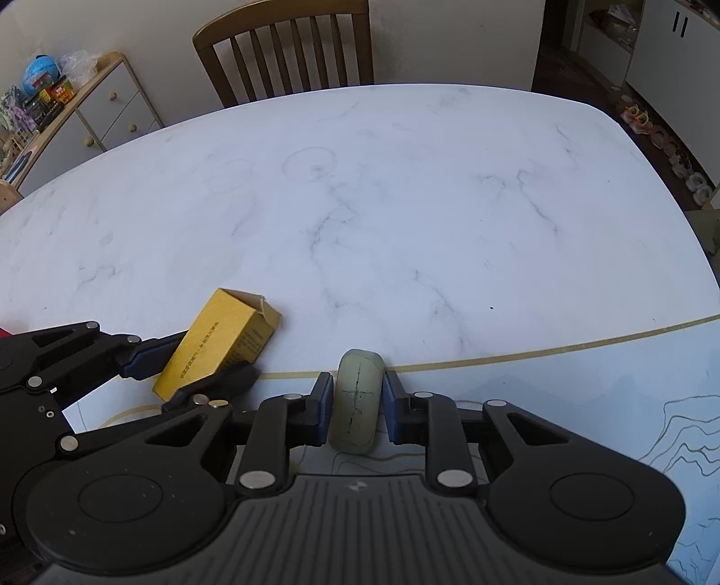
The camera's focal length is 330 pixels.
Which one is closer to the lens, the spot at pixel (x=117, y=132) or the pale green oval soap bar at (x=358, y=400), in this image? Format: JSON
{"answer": "pale green oval soap bar at (x=358, y=400)"}

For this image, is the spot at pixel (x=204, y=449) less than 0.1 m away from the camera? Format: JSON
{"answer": true}

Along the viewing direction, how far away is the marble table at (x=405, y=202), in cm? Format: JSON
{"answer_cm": 22.4}

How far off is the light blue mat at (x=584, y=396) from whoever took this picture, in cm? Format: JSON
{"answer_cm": 15.2}

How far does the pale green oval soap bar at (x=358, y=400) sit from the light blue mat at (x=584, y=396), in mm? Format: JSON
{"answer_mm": 129}

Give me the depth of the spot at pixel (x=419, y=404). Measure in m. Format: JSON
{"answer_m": 0.099}

